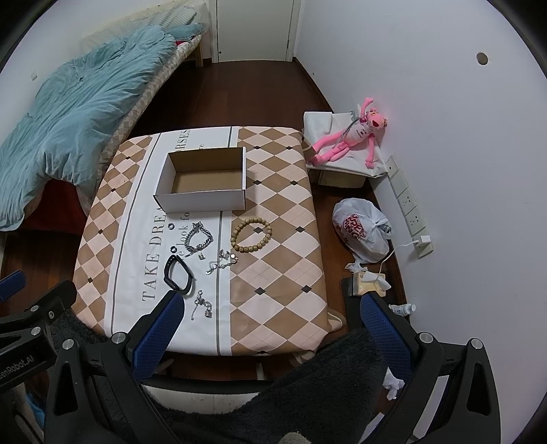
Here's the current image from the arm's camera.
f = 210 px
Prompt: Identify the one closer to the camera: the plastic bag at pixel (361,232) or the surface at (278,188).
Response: the surface at (278,188)

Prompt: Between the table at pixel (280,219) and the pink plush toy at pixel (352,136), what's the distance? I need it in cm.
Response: about 69.5 cm

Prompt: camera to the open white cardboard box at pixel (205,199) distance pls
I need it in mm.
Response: about 390 mm

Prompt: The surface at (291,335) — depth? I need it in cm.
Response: about 33.6 cm

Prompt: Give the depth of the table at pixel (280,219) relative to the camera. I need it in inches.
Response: about 17.1 in

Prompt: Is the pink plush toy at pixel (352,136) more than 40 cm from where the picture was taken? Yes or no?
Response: yes

